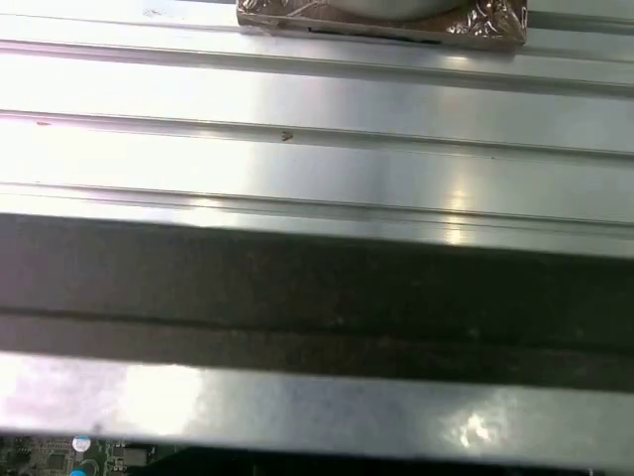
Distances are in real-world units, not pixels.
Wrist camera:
Can you measure pixel 398,169 to pixel 454,16?

~8.6 cm

Is the separation between pixel 455,107 and the camera under 50 cm? (yes/no)

Yes

Depth reading at pixel 234,59?

~21.8 cm

Looking at this photo, what's the depth of pixel 58,83?

~21.4 cm

How much is the distance from pixel 455,107 to pixel 52,101?

~22.4 cm

In three-dimensional space, how far apart are pixel 549,158 and pixel 234,59?

~18.6 cm

